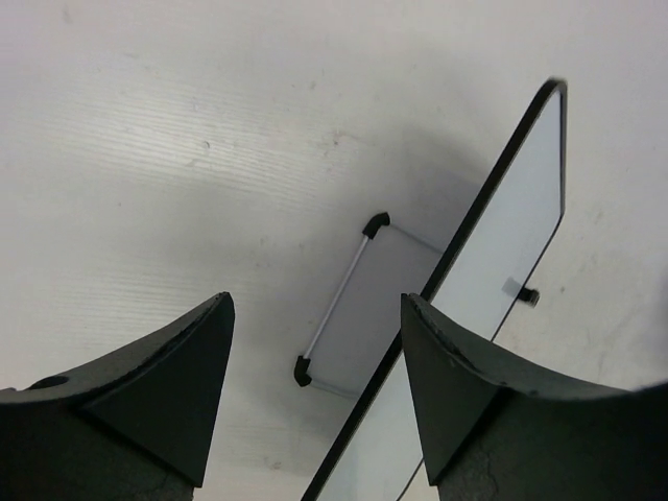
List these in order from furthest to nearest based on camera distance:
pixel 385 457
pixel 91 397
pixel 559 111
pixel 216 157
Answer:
pixel 216 157, pixel 385 457, pixel 559 111, pixel 91 397

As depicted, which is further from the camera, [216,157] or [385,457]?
[216,157]

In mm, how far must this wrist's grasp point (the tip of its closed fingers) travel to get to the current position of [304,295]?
184

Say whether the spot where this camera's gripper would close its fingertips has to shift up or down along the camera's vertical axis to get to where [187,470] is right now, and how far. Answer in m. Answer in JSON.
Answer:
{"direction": "down", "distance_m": 0.037}

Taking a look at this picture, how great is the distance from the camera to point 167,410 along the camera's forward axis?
0.092 metres

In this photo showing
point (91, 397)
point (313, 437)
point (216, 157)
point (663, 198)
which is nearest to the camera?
point (91, 397)

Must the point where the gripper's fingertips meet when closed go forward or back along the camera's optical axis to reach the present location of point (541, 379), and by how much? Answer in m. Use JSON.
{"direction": "back", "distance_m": 0.076}

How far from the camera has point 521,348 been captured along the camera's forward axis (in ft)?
1.321

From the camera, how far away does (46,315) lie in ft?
0.931

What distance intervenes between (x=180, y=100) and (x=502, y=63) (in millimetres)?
265

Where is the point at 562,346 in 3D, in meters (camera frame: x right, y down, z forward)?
(0.236, 0.093, 0.417)

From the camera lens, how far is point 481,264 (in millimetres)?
223

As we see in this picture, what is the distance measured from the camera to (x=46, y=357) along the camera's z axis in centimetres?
28.8

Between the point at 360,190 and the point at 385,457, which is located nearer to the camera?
the point at 385,457

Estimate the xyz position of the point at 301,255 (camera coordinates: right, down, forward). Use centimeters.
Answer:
(-2.4, 0.0, 32.6)

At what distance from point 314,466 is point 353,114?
0.301 meters

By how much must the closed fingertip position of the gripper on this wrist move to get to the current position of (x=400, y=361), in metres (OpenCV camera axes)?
(0.036, 0.032, 0.040)

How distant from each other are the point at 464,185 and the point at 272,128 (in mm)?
170

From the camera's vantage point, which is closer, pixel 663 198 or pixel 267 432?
pixel 267 432

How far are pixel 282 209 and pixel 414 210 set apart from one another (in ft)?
0.368

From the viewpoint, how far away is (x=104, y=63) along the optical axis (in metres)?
0.268

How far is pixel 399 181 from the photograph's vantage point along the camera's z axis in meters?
0.338

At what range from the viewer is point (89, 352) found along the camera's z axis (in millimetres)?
295

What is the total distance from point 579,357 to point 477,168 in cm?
23.7

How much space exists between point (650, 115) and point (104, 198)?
0.496 metres

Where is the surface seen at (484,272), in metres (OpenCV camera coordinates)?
(0.089, 0.010, 0.238)

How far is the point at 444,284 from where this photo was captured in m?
0.187
